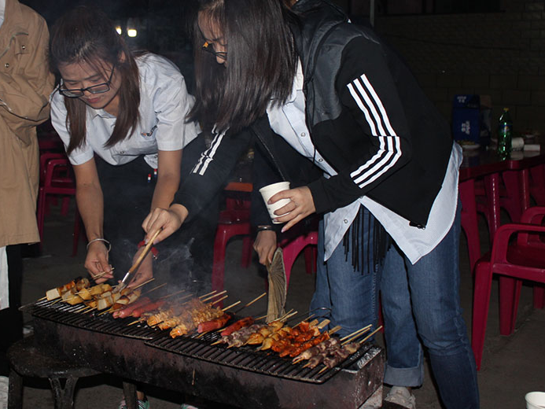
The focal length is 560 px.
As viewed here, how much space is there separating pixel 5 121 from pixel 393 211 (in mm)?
2294

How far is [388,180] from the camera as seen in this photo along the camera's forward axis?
236 centimetres

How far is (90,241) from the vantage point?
10.3 feet

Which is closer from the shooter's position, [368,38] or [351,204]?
[368,38]

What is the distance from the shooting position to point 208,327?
2538mm

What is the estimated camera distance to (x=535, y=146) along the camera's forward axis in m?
6.07

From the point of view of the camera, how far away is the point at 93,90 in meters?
2.83

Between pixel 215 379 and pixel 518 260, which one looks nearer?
pixel 215 379

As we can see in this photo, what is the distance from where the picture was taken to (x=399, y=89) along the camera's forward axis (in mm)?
2319

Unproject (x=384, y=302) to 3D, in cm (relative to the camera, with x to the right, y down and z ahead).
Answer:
(61, 53, 306)

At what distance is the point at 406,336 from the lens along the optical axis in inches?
121

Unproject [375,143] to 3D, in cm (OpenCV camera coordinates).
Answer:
(40, -24, 220)

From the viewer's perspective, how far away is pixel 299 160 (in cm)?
273

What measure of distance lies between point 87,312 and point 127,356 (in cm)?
41

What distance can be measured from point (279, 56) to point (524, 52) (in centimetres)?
1405

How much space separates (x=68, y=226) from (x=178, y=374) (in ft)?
21.7

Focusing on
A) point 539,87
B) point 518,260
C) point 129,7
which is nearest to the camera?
point 518,260

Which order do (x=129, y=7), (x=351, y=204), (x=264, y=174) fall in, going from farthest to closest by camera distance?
(x=129, y=7) > (x=264, y=174) > (x=351, y=204)

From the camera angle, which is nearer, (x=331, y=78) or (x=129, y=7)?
(x=331, y=78)

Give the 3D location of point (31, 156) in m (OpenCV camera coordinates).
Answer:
(-1.49, -0.30, 3.46)

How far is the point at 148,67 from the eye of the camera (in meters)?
3.08

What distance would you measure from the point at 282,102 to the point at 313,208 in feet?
1.50

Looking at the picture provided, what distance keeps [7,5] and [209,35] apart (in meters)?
1.76
